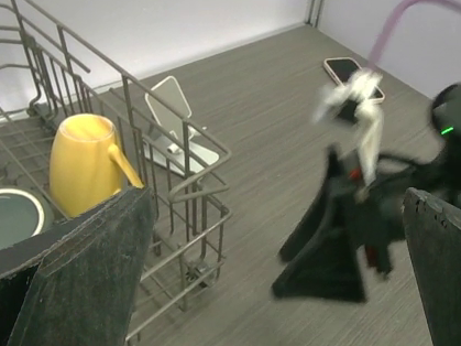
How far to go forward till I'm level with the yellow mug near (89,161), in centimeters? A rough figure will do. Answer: Close to 20 centimeters.
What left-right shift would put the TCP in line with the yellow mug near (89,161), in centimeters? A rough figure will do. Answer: Looks like 21 centimeters to the left.
